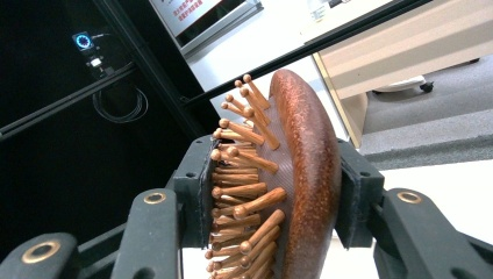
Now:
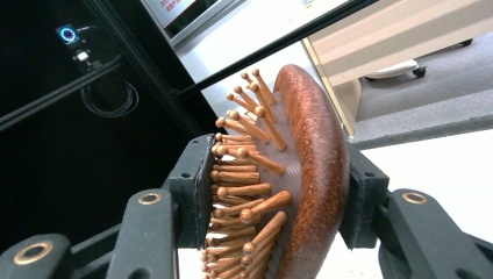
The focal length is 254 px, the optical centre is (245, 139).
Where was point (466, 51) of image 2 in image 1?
[474, 68]
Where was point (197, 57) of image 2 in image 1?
[207, 66]
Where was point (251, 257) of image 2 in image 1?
moved
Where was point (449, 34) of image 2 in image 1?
[458, 52]
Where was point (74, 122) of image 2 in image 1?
[85, 127]
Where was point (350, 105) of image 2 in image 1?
[357, 118]
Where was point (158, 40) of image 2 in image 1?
[169, 48]
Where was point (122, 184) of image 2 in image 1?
[129, 189]
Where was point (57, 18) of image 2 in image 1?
[74, 25]
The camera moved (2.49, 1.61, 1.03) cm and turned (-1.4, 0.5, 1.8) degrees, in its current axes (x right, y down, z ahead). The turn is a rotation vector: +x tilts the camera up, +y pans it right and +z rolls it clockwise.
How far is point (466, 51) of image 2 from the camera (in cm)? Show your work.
Same point in image 1: (474, 68)
Lens distortion: small
Corrected for the turn = (474, 68) rotated by (1.4, -0.5, -1.8) degrees = (469, 55)
Parallax in y = 55 - 51 = 4 px, too small to triangulate
Depth ~ 147.1 cm
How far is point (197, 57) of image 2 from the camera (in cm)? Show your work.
Same point in image 1: (207, 66)
Lens distortion: small
Corrected for the turn = (207, 66) rotated by (1.4, -0.5, -1.8) degrees = (202, 60)
Parallax in x = 202 - 197 = 5 px, too small to triangulate
Depth ~ 150.2 cm
